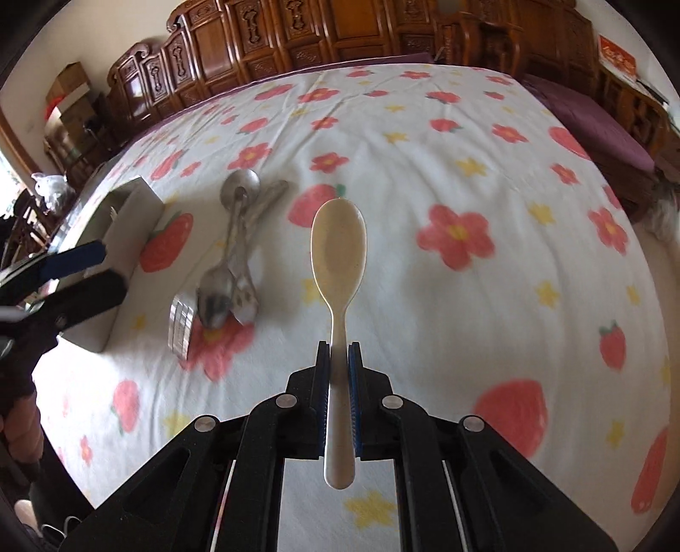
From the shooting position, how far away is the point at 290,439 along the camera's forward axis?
67 millimetres

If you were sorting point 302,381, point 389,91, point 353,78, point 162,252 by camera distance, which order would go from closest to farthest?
1. point 302,381
2. point 162,252
3. point 389,91
4. point 353,78

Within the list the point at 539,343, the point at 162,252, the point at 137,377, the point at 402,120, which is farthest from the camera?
the point at 402,120

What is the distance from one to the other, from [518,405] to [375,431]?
0.10 meters

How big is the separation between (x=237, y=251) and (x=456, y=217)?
16.8cm

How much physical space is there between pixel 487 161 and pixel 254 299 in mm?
230

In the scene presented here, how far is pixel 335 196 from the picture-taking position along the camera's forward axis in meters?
0.20

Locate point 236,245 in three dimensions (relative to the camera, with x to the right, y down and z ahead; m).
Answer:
(-0.082, -0.033, 0.199)

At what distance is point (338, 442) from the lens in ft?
0.30

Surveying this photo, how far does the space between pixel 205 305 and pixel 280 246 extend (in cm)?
7.0

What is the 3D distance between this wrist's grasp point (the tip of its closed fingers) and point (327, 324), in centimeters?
2.8

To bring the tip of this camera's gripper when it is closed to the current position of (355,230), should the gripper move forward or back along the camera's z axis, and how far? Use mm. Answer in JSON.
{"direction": "forward", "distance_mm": 19}

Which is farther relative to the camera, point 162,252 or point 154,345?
point 162,252

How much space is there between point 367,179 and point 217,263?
141mm

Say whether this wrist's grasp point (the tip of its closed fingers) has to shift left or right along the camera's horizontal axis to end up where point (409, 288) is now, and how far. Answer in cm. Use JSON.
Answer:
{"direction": "right", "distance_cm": 4.1}

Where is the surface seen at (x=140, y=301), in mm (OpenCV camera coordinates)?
(-189, 14, 198)

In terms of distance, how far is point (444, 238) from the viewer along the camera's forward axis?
16.4 cm

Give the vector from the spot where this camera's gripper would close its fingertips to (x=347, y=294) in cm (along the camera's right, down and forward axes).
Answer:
(0.4, -3.3, 1.1)

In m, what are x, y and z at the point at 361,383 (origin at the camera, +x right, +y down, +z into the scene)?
(0.008, 0.035, 0.089)

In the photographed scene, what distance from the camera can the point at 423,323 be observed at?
140 mm

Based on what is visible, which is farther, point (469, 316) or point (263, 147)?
point (263, 147)

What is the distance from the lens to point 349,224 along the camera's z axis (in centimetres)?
14.9

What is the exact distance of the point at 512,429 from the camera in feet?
0.33

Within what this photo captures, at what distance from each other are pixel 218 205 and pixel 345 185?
129 mm

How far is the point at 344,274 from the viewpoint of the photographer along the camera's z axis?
0.14 m

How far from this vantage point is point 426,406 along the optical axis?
0.12 metres
